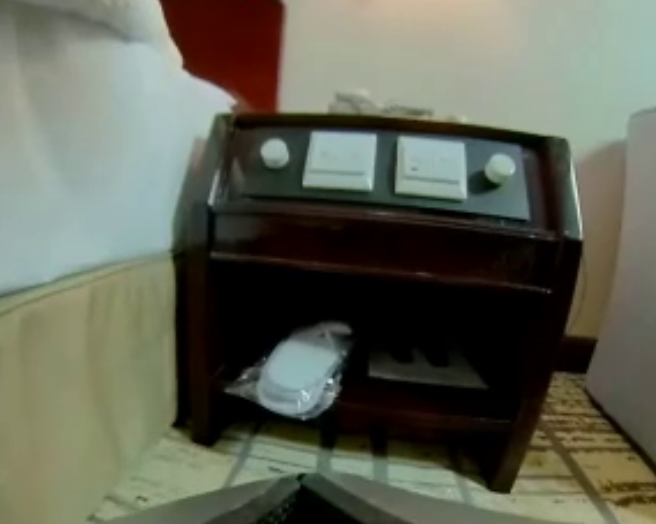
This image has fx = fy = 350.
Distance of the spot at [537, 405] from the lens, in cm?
41.4 cm
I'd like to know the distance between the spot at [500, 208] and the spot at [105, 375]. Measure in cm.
50.5 cm
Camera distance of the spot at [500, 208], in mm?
419 mm
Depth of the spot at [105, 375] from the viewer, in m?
0.326 m
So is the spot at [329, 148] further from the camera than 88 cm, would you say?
no
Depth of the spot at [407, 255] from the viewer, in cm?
42.3 cm
